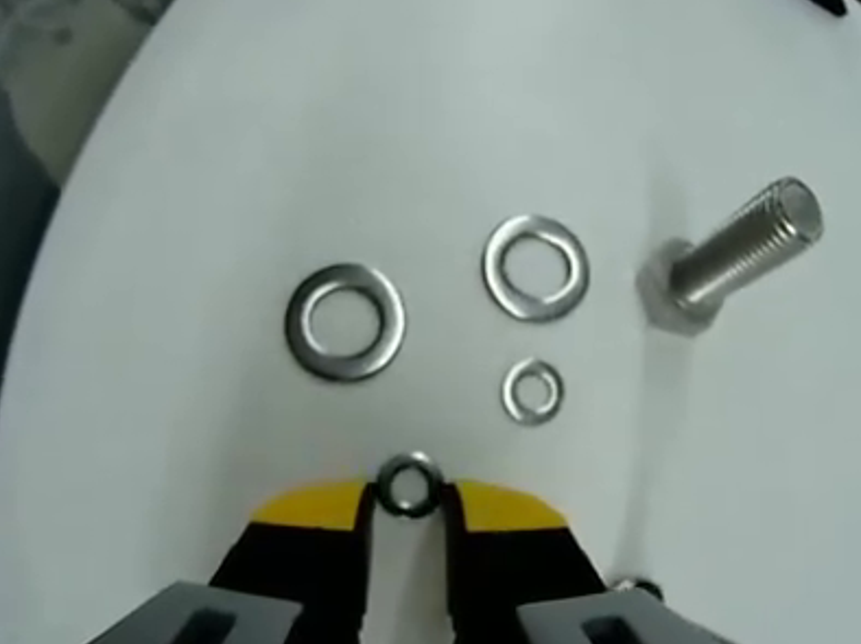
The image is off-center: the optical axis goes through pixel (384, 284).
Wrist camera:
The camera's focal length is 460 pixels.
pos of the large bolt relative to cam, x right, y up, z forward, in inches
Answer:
[3.5, 0.0, 4.6]
